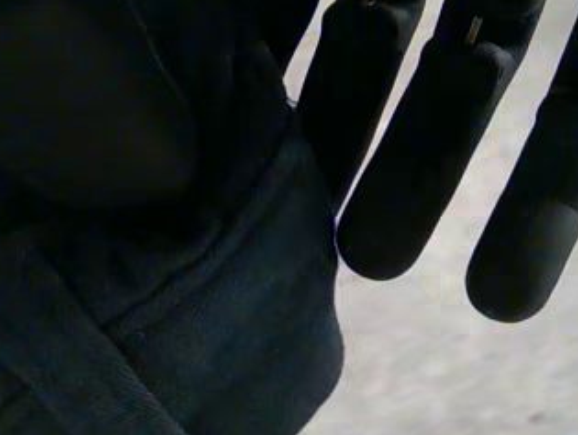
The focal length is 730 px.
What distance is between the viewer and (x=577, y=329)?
91.0cm

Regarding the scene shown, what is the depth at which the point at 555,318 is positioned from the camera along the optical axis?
0.898 metres

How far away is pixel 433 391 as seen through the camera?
2.452 feet

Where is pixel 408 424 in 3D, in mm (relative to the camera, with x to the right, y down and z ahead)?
(120, 209, 711)

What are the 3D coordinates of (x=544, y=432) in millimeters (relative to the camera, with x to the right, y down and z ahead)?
(293, 245, 805)

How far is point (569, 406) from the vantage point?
2.773 feet

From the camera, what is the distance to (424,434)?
717mm

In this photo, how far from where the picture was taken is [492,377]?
0.799 meters

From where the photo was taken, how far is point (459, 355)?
31.03 inches

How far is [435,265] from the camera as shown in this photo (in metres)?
0.828

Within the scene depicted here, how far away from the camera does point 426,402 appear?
0.737m

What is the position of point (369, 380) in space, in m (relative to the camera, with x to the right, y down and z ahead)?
(0.081, 0.163, 0.710)
